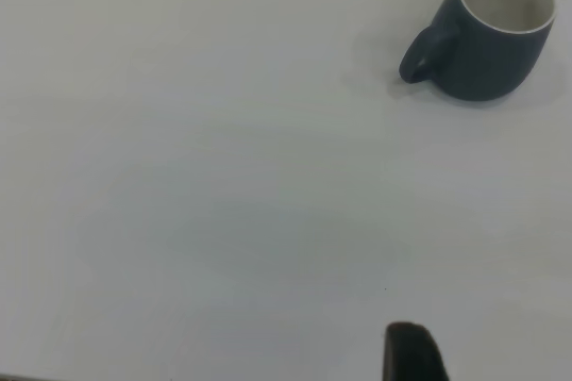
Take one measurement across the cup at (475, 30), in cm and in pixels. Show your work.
Real size ≈ 9.0 cm
Edge pixels: (441, 6), (530, 70)
Size in pixels = √((530 - 441)² + (70 - 6)²) = 110 px
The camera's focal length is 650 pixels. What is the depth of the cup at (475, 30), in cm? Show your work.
Distance = focal length · real size / size in pixels = 650 · 9.0 / 110 = 53.2 cm
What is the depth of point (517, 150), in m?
0.55
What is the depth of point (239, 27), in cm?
58.1
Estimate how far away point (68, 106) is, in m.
0.53
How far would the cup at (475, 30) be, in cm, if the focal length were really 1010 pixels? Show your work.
Distance = focal length · real size / size in pixels = 1010 · 9.0 / 110 = 82.6 cm
